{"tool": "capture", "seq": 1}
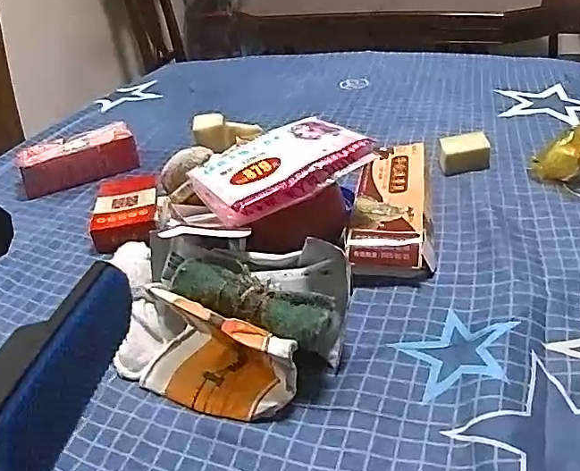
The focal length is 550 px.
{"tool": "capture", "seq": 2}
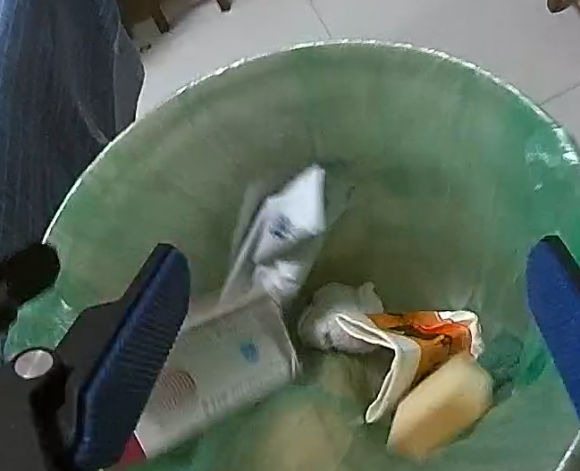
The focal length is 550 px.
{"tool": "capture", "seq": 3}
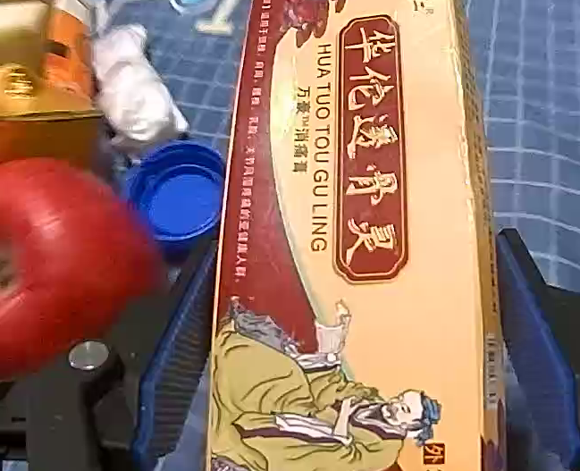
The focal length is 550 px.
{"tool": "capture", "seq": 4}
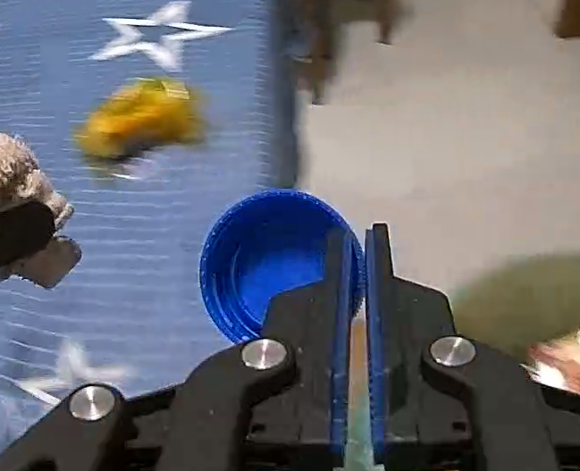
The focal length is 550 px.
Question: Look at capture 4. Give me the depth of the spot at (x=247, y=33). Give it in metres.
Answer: About 0.562 meters from the camera.

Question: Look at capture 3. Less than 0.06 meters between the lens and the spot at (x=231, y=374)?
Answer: no

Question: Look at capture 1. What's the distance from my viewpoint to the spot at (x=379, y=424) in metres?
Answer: Around 0.265 meters.

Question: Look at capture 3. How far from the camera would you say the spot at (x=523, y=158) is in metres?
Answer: Its depth is about 0.178 meters.

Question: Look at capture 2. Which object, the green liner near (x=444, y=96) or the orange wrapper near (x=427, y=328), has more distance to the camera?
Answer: It would be the orange wrapper.

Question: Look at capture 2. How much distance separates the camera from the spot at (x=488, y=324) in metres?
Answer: Looks like 0.264 meters.

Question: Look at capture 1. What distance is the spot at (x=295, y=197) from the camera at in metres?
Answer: The depth is 0.349 meters.

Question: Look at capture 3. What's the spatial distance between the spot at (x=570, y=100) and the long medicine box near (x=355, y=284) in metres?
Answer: Close to 0.140 meters.

